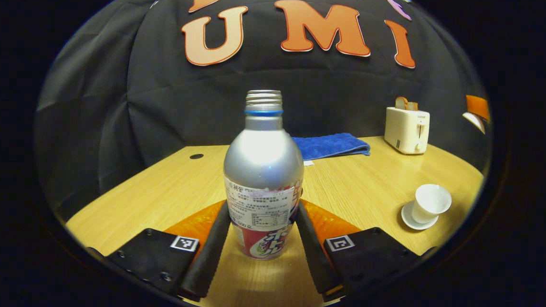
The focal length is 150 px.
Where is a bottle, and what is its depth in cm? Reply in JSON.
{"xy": [264, 161], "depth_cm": 8.2}
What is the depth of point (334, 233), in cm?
7.2
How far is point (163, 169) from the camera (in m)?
0.341
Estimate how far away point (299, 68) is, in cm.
38.7
